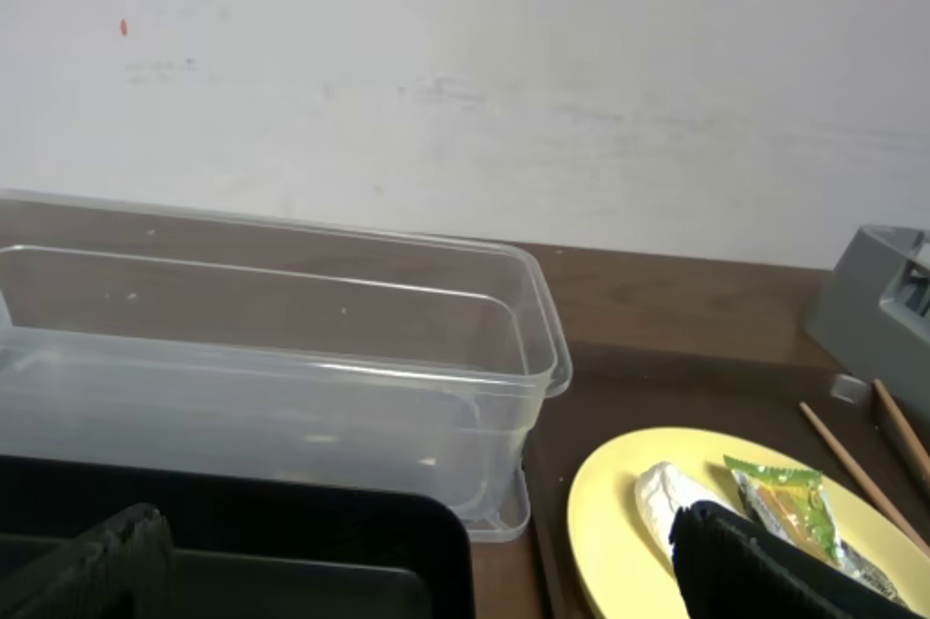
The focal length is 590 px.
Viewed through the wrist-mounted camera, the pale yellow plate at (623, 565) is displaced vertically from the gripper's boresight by 15.7 centimetres down.
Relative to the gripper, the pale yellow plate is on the right.
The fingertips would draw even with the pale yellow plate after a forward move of 13.5 centimetres.
